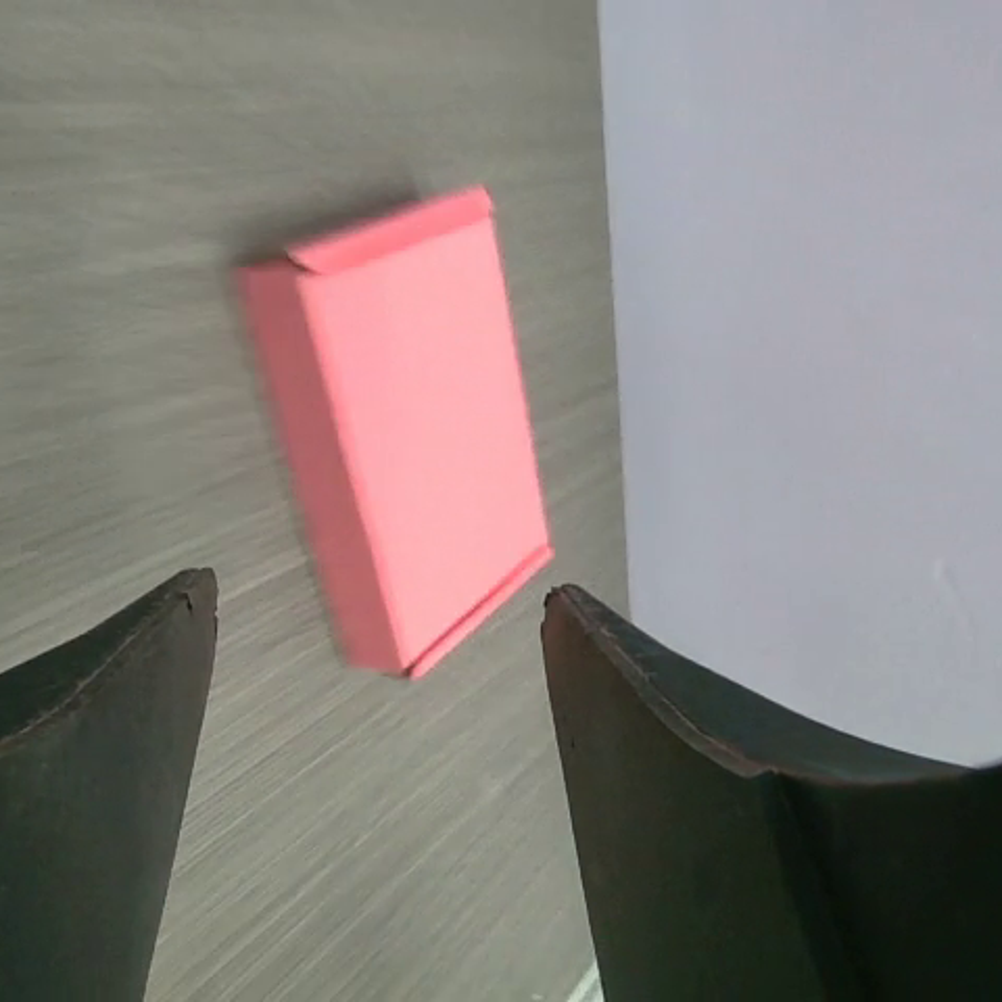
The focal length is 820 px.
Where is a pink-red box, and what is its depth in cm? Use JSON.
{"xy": [380, 324], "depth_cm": 23.0}
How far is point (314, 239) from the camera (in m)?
0.234
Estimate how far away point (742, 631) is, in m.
0.421
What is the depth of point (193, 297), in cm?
20.6
